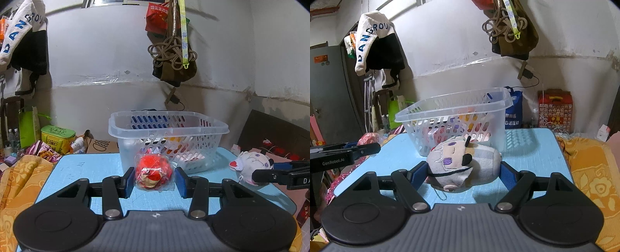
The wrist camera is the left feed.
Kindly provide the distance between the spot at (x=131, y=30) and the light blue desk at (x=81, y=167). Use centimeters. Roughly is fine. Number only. 100
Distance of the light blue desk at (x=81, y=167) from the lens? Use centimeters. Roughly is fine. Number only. 35
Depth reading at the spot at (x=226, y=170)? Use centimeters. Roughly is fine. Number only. 37
